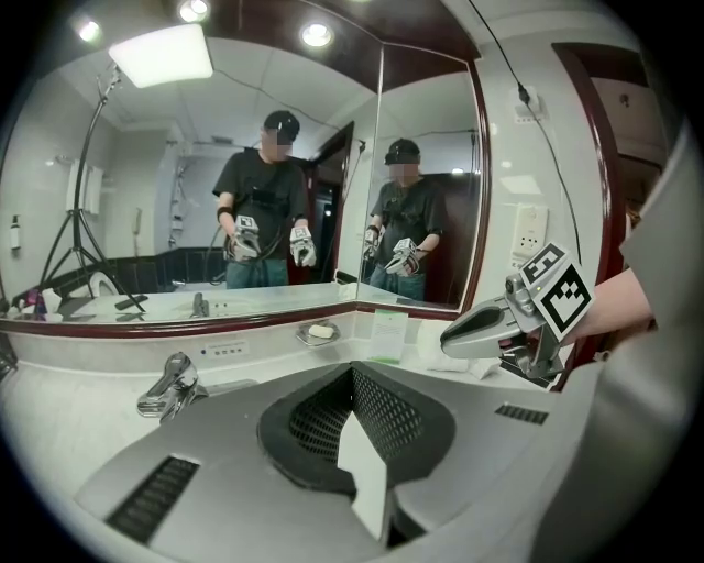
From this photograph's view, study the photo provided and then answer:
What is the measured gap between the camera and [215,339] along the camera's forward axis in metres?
0.30

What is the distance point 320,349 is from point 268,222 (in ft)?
2.47

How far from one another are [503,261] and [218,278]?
107.61 inches

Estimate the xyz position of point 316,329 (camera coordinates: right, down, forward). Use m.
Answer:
(-0.084, 0.127, 0.405)

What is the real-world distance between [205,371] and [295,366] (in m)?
0.23

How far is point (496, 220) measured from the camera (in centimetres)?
39.7

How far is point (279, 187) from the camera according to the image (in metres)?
0.82

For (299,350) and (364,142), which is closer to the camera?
(299,350)

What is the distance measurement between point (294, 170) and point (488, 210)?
0.98m

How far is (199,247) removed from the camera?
170.6 centimetres

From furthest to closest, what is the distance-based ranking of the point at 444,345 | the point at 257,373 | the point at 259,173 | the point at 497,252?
1. the point at 259,173
2. the point at 497,252
3. the point at 257,373
4. the point at 444,345

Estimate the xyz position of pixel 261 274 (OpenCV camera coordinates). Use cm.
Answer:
(-52.6, -3.0, 91.9)

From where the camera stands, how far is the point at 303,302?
0.79m

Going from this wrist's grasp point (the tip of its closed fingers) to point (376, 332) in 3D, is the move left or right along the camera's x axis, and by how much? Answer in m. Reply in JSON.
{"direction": "right", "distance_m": 0.067}

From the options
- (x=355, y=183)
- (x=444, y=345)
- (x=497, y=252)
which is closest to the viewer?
(x=444, y=345)

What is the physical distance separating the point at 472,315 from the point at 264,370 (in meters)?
0.45

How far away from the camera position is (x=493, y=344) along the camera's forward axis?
0.15m

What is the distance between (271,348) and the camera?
0.38 metres

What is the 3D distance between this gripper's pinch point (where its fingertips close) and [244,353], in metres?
0.38

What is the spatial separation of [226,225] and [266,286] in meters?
0.43

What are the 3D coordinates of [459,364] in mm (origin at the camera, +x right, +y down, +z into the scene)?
(303, 236, 379)

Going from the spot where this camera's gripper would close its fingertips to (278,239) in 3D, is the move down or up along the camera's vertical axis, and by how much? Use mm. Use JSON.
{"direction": "up", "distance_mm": 291}

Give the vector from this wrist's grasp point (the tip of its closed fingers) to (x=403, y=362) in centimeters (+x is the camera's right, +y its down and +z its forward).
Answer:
(14.5, 18.5, 32.4)

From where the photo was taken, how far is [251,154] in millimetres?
697

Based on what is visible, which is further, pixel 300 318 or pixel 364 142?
pixel 364 142

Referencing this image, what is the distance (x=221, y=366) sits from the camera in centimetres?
31.4

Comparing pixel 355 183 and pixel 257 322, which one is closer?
pixel 257 322
